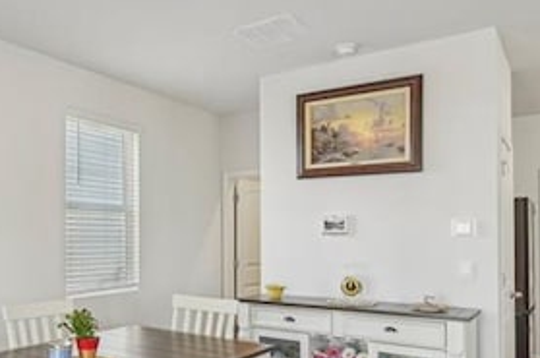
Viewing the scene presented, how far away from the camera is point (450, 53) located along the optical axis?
3914mm

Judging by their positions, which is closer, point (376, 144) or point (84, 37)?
point (84, 37)

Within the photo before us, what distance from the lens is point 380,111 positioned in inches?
160

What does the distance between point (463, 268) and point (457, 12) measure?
1.54 metres

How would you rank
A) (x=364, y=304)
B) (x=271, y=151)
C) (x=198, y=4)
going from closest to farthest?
(x=198, y=4) < (x=364, y=304) < (x=271, y=151)

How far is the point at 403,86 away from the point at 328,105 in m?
0.52

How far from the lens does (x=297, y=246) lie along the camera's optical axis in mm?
4251

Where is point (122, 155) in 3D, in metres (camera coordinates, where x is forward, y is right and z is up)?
(4.51, -1.29, 0.21)

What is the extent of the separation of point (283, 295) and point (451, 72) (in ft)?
6.08

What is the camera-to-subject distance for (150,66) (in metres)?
4.13

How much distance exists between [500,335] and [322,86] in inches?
81.4

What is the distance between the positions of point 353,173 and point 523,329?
254cm

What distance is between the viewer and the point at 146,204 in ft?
15.4

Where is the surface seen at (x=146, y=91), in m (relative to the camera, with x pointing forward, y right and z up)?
(4.76, -1.14, 0.78)

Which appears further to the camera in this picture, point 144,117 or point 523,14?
point 144,117

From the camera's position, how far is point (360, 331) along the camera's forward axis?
3.46 meters

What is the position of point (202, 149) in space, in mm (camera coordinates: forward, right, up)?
(5575, -738, 294)

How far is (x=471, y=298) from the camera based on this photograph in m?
3.69

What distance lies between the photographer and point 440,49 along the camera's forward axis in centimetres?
395

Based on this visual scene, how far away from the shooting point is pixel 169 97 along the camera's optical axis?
5.06 m

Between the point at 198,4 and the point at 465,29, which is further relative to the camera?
the point at 465,29

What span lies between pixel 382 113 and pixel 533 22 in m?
0.94

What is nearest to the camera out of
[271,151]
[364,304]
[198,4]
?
[198,4]
